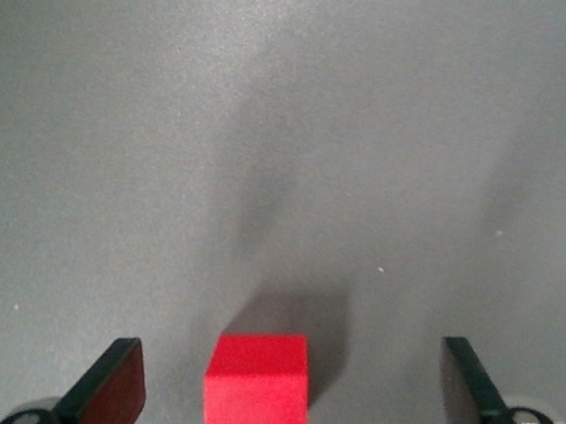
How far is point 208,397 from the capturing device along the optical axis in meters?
0.169

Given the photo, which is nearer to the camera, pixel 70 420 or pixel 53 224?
pixel 70 420

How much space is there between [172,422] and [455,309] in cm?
12.1

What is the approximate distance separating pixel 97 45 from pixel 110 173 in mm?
48

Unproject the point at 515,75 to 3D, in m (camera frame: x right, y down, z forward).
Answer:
(0.089, -0.052, 0.185)

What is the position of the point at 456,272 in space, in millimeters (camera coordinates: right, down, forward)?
(68, 24, 197)

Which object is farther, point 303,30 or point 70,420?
point 303,30

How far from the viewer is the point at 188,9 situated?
7.33 inches

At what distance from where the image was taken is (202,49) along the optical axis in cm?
18.8

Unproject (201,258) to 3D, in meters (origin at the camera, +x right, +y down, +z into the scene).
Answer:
(-0.031, 0.018, 0.200)

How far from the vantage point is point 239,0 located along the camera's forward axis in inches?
7.27

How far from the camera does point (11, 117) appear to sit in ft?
0.639

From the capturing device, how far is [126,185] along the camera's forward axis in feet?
0.646

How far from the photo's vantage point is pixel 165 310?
20.4 centimetres

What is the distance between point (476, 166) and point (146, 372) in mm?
152

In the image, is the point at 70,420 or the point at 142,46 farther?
the point at 142,46

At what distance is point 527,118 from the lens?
0.613 ft

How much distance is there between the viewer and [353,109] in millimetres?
189

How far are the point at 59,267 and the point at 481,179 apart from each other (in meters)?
0.166

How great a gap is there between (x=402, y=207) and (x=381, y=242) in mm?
16

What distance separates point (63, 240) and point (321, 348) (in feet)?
0.356
